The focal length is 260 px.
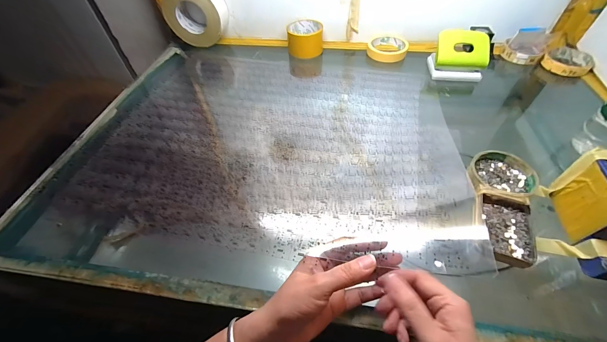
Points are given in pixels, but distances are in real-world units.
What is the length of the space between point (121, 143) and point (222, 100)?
0.666 feet

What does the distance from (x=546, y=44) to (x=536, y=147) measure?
0.823 ft

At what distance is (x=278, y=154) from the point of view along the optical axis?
0.445 m

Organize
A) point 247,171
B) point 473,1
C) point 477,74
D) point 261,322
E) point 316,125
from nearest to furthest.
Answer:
1. point 261,322
2. point 247,171
3. point 316,125
4. point 477,74
5. point 473,1

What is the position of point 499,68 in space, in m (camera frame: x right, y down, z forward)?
(0.468, -0.244, 0.631)

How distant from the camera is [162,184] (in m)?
0.414

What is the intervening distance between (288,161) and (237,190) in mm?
94

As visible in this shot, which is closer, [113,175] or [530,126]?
[113,175]

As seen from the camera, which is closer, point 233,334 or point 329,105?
point 233,334

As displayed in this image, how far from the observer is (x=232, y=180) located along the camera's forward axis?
0.410 metres

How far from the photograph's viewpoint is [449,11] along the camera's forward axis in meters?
0.656

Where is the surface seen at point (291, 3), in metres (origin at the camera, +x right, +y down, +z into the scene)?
(-0.031, -0.441, 0.699)

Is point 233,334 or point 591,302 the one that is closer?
point 233,334

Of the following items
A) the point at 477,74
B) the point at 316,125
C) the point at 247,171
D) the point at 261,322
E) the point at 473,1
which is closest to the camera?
the point at 261,322

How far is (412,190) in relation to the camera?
1.063 feet

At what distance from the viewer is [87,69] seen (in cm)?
98.4

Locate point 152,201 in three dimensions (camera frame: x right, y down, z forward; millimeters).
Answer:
(-223, 44, 390)

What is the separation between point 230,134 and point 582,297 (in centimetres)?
68.5

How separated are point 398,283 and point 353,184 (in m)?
0.155

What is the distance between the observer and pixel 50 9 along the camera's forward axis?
890 mm

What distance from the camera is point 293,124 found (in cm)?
49.2

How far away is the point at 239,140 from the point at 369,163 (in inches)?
9.03

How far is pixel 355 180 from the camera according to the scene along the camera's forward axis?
14.72 inches
